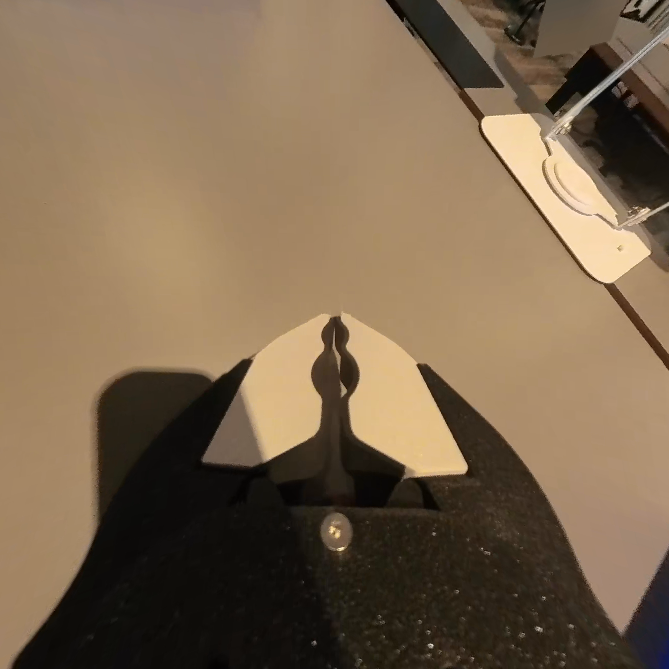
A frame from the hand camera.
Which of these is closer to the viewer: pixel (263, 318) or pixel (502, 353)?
Pixel (263, 318).
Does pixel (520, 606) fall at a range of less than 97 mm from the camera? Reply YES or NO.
YES.
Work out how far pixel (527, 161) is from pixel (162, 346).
405 mm.
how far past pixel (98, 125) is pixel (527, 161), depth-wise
149 mm.
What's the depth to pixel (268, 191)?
192 mm.
